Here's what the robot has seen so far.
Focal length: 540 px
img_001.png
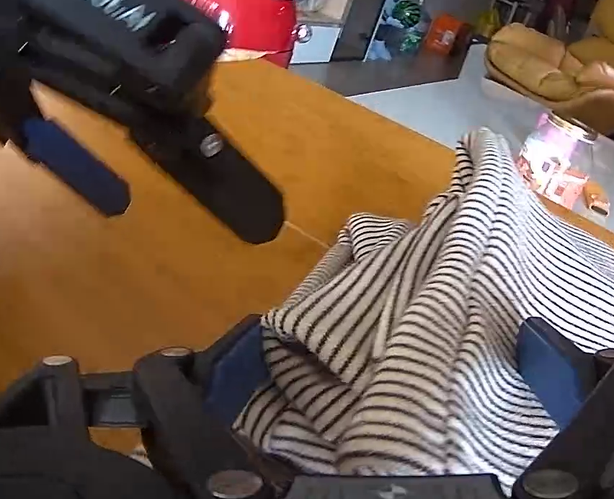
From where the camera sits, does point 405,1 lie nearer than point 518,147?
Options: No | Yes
No
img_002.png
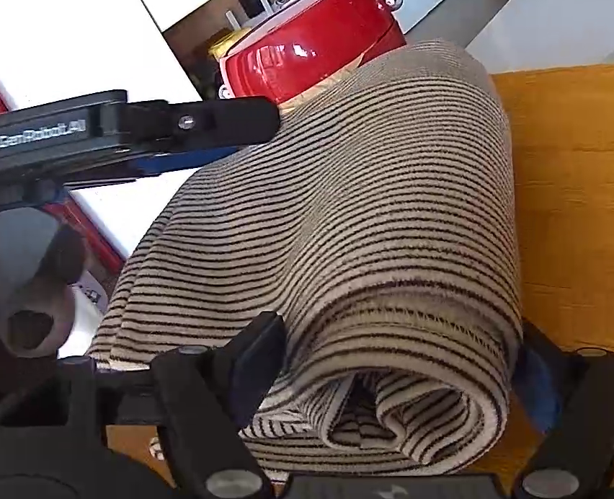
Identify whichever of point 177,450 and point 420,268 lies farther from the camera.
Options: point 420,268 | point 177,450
point 420,268
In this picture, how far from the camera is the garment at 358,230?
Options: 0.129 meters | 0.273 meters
0.129 meters
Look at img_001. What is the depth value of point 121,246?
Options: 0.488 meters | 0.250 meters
0.250 meters
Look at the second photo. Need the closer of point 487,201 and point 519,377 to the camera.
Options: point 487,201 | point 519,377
point 519,377
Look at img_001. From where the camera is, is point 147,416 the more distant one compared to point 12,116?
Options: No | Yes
No
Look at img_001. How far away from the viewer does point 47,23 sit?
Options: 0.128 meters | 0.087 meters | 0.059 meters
0.087 meters
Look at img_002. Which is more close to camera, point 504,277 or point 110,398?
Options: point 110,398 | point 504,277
point 110,398
